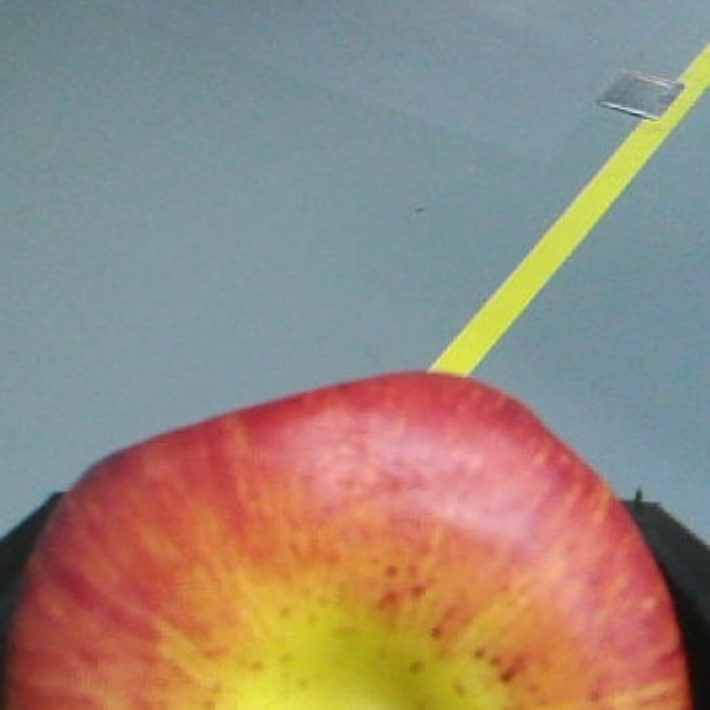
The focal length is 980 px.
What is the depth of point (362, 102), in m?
1.899
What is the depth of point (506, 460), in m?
0.094
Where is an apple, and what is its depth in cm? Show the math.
Pixel: (358, 603)
Endpoints: (20, 601), (669, 601)
Span in the image = 669 - 20 = 649 px
Real span ≈ 5.9 cm
Depth = focal length × real span / span in the image = 980 × 5.9 / 649 = 8.9 cm
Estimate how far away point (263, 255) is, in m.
1.645
